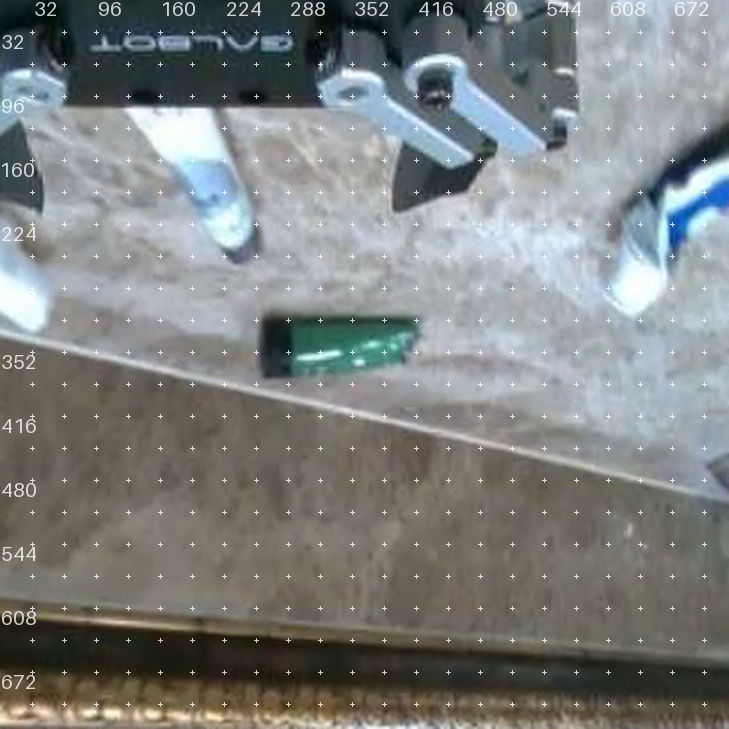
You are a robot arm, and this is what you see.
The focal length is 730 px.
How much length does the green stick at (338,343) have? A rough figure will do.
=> approx. 0.10 metres
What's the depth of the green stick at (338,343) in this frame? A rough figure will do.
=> approx. 0.45 metres
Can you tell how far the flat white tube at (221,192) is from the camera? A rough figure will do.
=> approx. 0.33 metres
